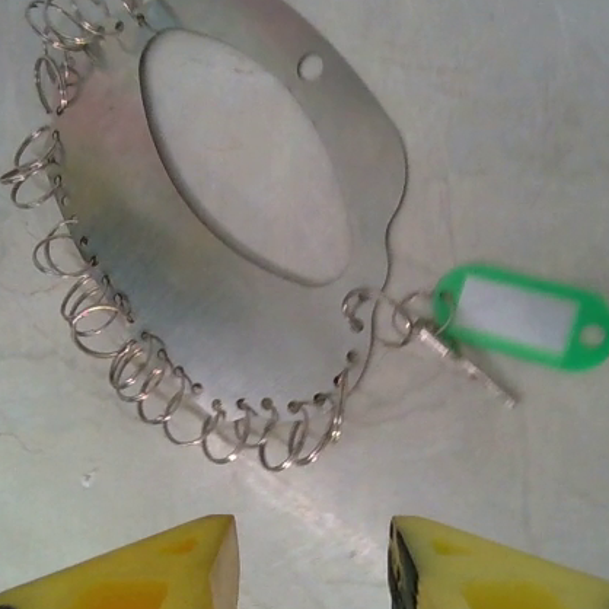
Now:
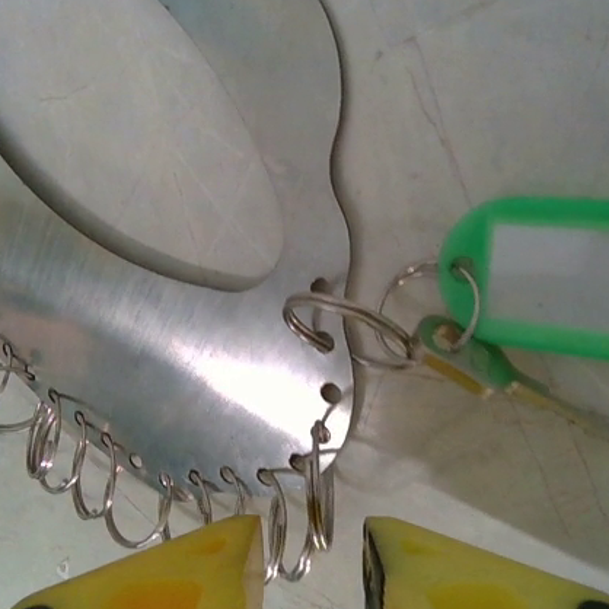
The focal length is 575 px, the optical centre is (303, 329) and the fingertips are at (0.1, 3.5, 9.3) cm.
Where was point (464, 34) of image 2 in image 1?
[471, 183]
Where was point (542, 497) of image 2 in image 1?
[462, 434]
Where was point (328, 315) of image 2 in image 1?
[363, 310]
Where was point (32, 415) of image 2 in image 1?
[119, 349]
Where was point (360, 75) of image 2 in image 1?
[414, 187]
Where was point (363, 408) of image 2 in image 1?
[367, 371]
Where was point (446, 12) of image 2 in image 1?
[464, 170]
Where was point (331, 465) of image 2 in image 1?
[340, 404]
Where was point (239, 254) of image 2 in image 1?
[315, 267]
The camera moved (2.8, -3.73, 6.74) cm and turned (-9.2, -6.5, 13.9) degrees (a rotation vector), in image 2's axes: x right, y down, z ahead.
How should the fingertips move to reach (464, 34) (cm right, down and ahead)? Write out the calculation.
In image 1: (471, 183)
Lens distortion: small
Without the rotation = (471, 183) rotated by (9.2, 6.5, -13.9) degrees = (501, 23)
Shift in x = 501 - 464 = 37 px
Pixels from centre = 501 - 303 = 198 px
Depth = (focal length * move right - pixels from centre * move ahead) / shift = (575 * 2.8 - 198 * 6.74) / 37 = (1610 - 1334.52) / 37 = 275.48 / 37 = 7.4 cm
Right of the camera = (x - centre x) * depth / focal length = (464 - 303) * 7.4 / 575 = 2.1 cm
Down from the camera = (y - centre y) * depth / focal length = (34 - 329) * 7.4 / 575 = -3.8 cm
From the fingertips = (right, down, depth) - fingertips = (2.1, -3.8, 7.4) - (0.1, 3.5, 9.3) = (2.0, -7.3, -1.9) cm
Between the fingers? no
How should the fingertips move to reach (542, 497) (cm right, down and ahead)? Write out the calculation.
In image 1: (462, 434)
Lens distortion: small
Without the rotation = (462, 434) rotated by (9.2, 6.5, -13.9) degrees = (542, 293)
Shift in y = 293 - 497 = -204 px
Pixels from centre = 293 - 329 = -36 px
Depth = (focal length * move down - pixels from centre * move ahead) / shift = (575 * (-3.73) - (-36) * 6.74) / (-204) = (-2144.75 - (-242.64)) / (-204) = -1902.11 / (-204) = 9.3 cm
Right of the camera = (x - centre x) * depth / focal length = (542 - 303) * 9.3 / 575 = 3.9 cm
Down from the camera = (y - centre y) * depth / focal length = (497 - 329) * 9.3 / 575 = 2.7 cm
From the fingertips = (right, down, depth) - fingertips = (3.9, 2.7, 9.3) - (0.1, 3.5, 9.3) = (3.8, -0.8, 0.0) cm
Between the fingers? maybe
